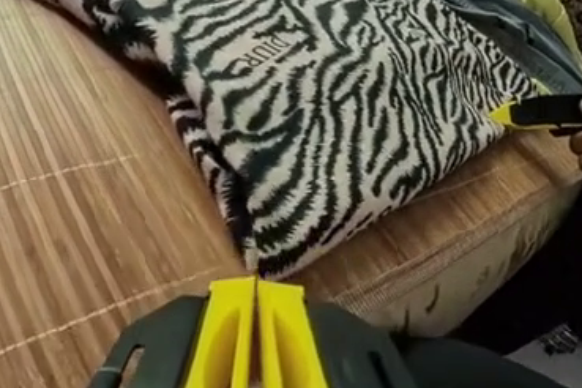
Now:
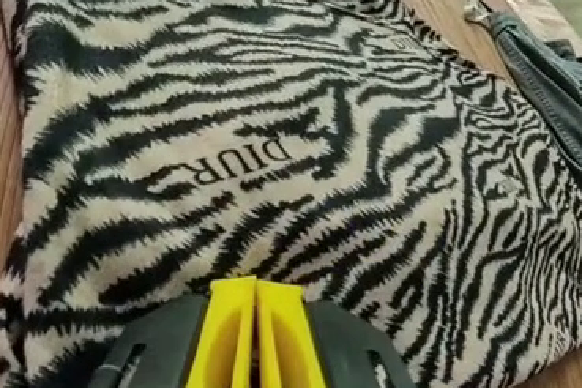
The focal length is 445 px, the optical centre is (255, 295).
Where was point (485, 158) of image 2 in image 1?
[393, 19]
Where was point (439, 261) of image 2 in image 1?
[400, 82]
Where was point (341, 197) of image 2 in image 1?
[329, 58]
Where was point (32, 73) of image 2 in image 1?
[142, 26]
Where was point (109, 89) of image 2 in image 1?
[175, 28]
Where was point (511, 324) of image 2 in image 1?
[460, 115]
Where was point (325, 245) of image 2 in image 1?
[338, 82]
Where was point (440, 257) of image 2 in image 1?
[400, 80]
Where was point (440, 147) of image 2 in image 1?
[363, 19]
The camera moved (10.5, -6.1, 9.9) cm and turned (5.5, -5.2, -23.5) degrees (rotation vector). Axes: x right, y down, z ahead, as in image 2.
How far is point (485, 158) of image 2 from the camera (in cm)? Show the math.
In image 1: (393, 19)
Lens distortion: too large to triangulate
Estimated depth: about 36.4 cm
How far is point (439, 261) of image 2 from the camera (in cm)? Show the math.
In image 1: (400, 82)
Lens distortion: too large to triangulate
Estimated depth: about 25.7 cm
